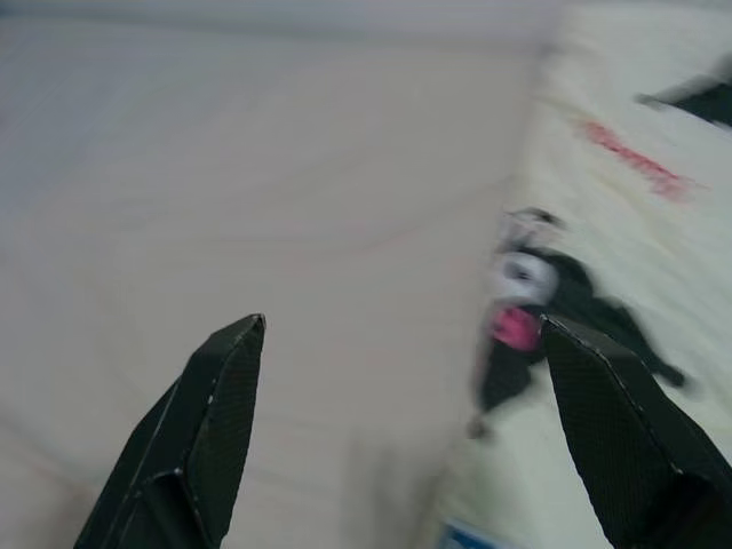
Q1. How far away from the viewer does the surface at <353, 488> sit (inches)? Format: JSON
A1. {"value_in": 14.7}

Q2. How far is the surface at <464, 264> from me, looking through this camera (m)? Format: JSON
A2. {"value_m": 0.504}

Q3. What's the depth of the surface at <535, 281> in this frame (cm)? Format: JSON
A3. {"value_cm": 41.7}

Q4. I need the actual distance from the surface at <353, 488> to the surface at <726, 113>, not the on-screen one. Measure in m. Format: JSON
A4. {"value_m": 0.579}

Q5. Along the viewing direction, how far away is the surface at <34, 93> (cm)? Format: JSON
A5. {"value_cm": 89.1}

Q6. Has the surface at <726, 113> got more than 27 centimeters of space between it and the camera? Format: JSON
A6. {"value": true}

